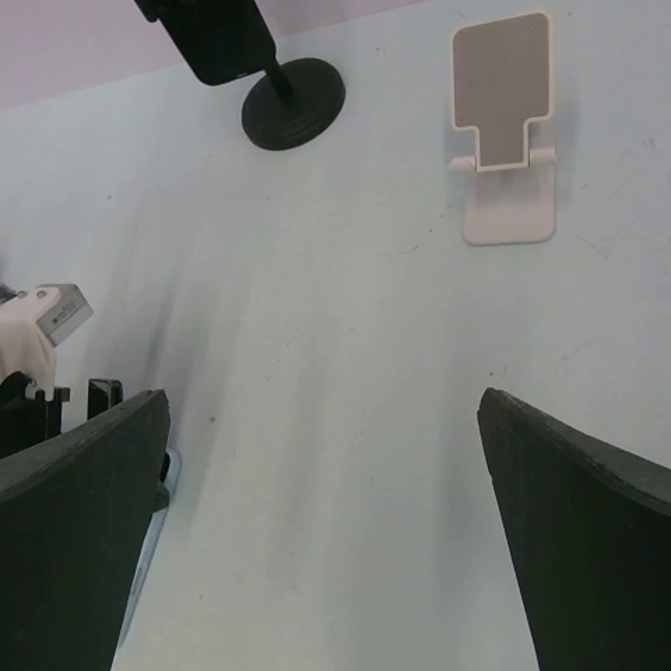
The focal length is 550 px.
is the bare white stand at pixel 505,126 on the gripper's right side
yep
